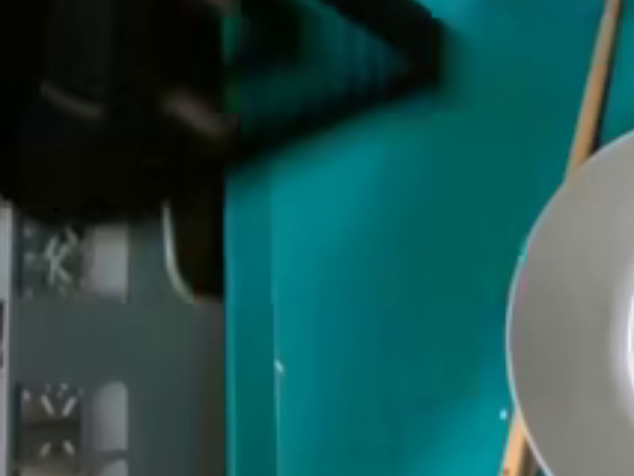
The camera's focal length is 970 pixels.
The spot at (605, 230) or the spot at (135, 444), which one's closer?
the spot at (605, 230)

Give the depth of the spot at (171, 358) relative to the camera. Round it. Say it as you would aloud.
forty-three centimetres

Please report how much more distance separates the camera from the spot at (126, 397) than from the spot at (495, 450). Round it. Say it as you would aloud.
eight centimetres

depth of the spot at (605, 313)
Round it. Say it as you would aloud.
twenty-nine centimetres

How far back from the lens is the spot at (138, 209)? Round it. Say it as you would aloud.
seventeen centimetres

